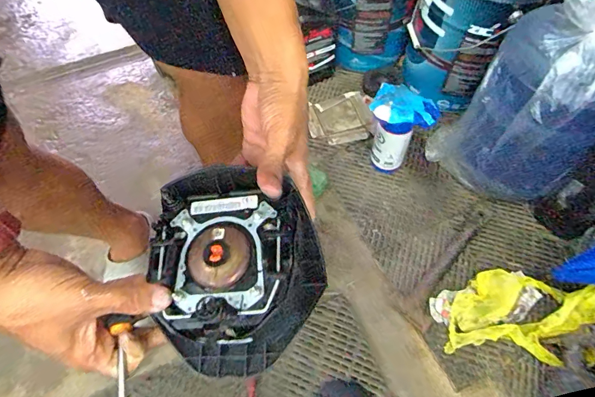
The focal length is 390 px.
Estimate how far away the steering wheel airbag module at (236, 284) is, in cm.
36.2
